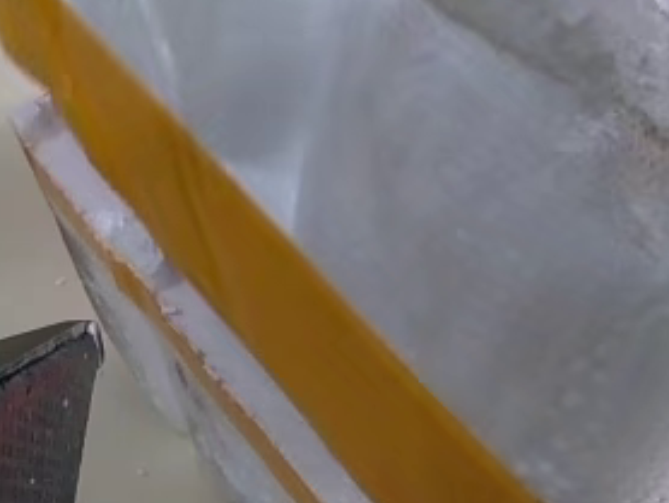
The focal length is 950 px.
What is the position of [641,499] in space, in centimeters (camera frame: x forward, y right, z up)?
(10.7, 3.5, -2.8)

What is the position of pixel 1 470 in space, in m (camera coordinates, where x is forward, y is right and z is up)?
(0.071, -0.026, -0.017)

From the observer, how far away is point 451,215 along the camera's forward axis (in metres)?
0.103

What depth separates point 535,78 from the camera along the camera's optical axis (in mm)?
93

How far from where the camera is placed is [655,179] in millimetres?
88

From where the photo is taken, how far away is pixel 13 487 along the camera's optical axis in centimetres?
7.4

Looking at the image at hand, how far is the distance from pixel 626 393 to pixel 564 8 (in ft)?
0.131

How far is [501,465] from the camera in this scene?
116mm

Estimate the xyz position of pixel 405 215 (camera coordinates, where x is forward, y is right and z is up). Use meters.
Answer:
(0.109, 0.008, 0.004)

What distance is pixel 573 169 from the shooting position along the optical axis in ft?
0.303

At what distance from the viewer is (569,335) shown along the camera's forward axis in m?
0.099

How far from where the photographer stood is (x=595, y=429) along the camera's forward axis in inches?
4.11

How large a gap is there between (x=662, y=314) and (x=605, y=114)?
0.79 inches

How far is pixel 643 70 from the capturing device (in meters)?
0.086
